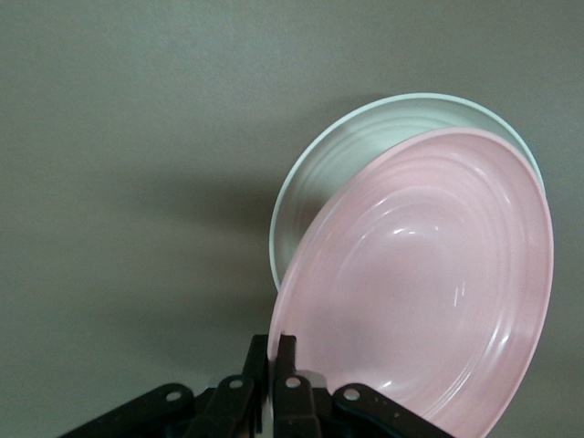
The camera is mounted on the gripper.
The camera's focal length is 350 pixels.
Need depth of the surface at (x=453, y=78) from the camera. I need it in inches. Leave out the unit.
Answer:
9.4
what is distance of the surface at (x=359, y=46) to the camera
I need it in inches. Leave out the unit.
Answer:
9.0
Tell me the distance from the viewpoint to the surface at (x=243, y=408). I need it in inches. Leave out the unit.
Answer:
4.1
